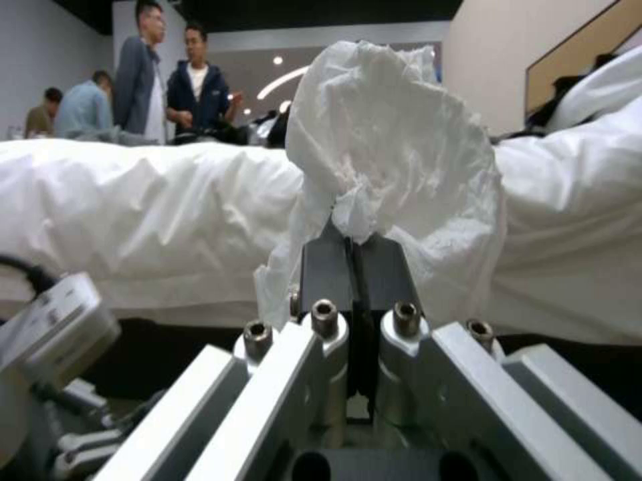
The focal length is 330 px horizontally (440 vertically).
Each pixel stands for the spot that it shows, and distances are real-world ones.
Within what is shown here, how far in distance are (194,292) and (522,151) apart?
0.558 metres

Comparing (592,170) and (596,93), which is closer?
(592,170)

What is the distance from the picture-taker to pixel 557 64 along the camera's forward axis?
1763mm

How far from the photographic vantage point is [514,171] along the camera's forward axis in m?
0.480

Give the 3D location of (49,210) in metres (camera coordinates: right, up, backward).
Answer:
(-0.469, 0.043, -0.555)

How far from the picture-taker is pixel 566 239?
18.29 inches

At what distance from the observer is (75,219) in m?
0.552

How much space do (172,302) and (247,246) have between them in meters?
0.156

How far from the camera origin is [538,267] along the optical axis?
19.03 inches

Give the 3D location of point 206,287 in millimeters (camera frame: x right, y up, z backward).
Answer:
(-194, -56, -548)

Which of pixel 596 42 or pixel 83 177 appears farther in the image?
pixel 596 42

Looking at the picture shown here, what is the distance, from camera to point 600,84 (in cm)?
66.6

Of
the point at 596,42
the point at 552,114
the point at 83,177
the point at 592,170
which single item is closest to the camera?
the point at 592,170

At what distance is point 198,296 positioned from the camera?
1.803 ft

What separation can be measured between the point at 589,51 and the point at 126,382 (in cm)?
208.8

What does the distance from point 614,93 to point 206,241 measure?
0.808 meters

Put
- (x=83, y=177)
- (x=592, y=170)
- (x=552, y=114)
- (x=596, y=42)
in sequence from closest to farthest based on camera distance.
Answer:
(x=592, y=170) < (x=83, y=177) < (x=552, y=114) < (x=596, y=42)

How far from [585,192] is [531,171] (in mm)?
70

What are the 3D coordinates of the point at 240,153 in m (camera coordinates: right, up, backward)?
(-0.146, 0.121, -0.583)

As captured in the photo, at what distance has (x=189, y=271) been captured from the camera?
0.553m

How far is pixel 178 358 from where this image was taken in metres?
0.590

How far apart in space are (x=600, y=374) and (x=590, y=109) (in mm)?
423
